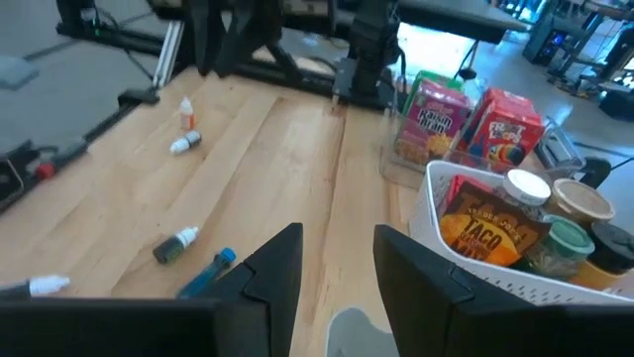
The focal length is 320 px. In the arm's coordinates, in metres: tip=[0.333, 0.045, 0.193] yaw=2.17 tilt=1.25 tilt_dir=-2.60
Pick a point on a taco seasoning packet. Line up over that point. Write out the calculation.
Taco seasoning packet: pixel (487, 233)
Spot straight below the gripper: below the image
Offset right in the image ≈ 0.179 m
Offset up in the image ≈ 0.132 m
Image right, in the arm's axes = (cos(yaw), sin(yaw)) = (cos(2.17), sin(2.17)) = (-0.564, 0.826)
Image up, in the arm's axes = (-sin(yaw), cos(yaw)) = (-0.826, -0.564)
Move = offset right × image right + offset up × image up = 0.179 × (-0.564, 0.826) + 0.132 × (-0.826, -0.564) = (-0.210, 0.073) m
Goal = tip + move = (0.333, 0.045) + (-0.210, 0.073) = (0.123, 0.118) m
Distance to move = √((-0.210)² + 0.073²) = 0.222 m
Lined up to begin with (within 0.02 m)? 0.222 ≥ 0.02, so no
